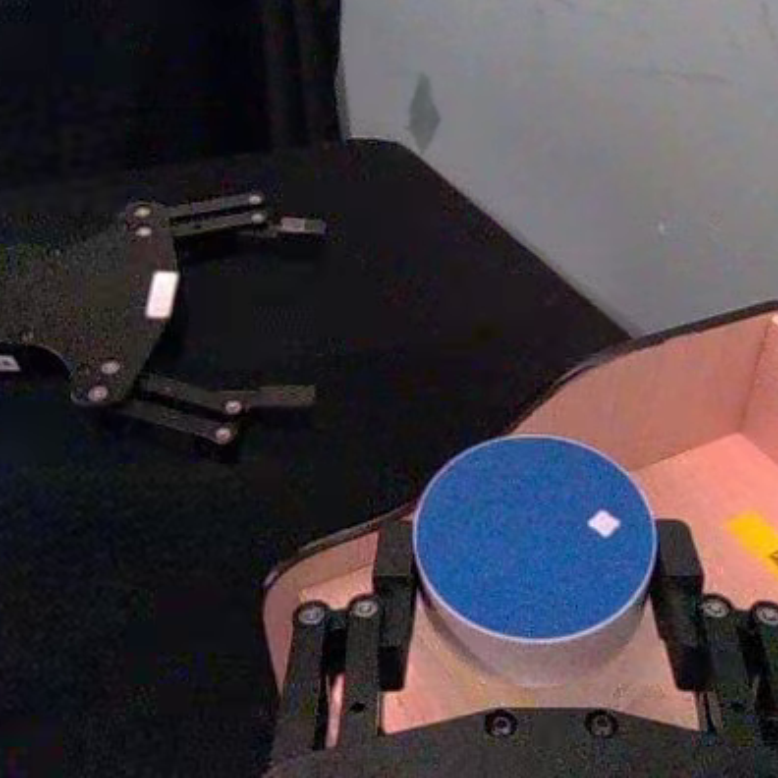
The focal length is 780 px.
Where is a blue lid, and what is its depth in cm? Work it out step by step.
Pixel: (535, 531)
Edge pixels: (415, 538), (655, 538)
Apparent size = 655 - 415 = 240 px
True size ≈ 4.6 cm
Depth = focal length * true size / apparent size = 780 * 4.6 / 240 = 14.9 cm
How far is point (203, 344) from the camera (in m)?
0.47
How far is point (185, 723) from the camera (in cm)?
27.8
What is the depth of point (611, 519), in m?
0.15
